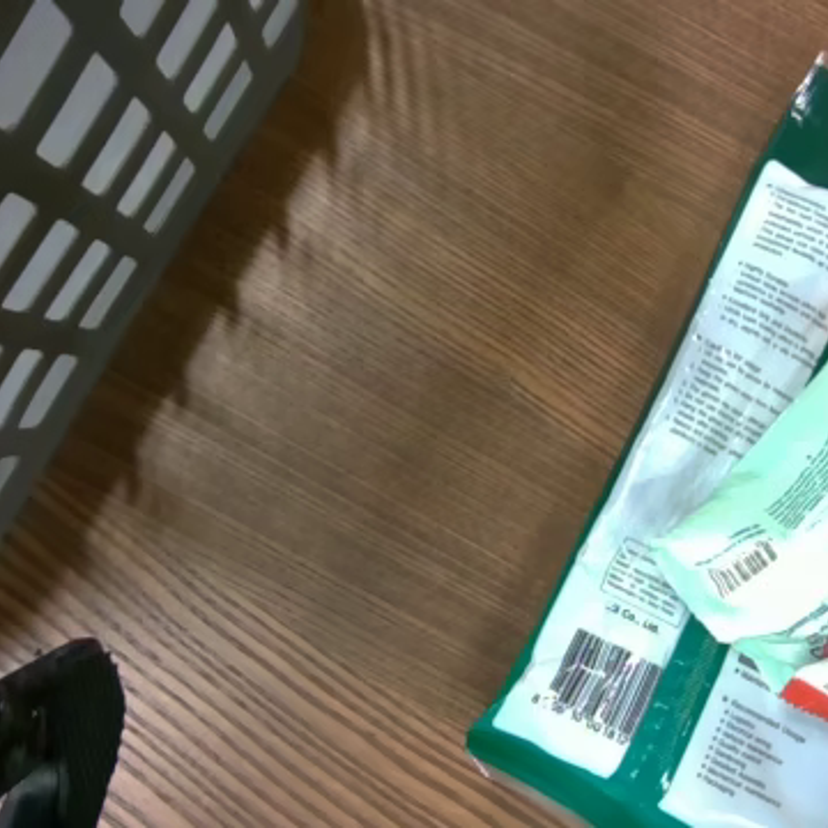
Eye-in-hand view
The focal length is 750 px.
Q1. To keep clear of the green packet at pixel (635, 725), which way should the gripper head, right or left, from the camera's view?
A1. Left

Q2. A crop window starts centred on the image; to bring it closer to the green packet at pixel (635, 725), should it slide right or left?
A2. Right

